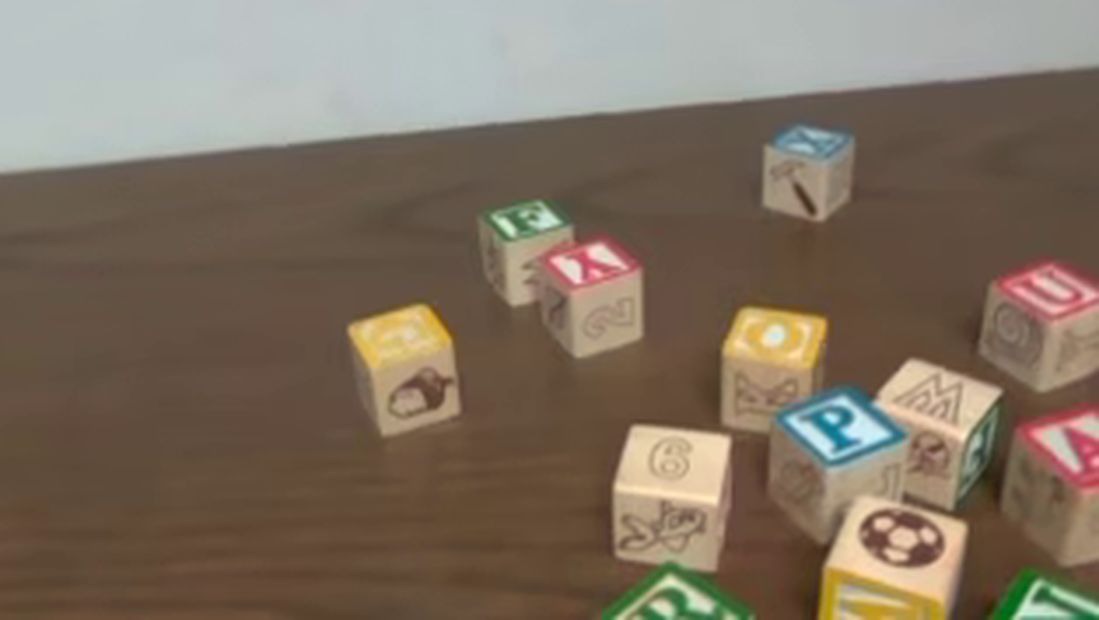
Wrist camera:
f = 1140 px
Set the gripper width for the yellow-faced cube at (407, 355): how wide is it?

33mm wide.

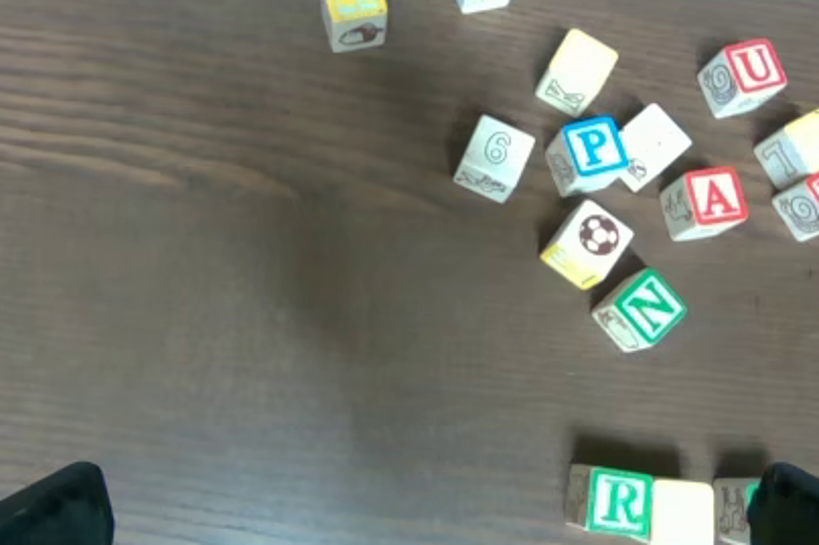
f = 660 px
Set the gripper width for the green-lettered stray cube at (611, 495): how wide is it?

27mm wide.

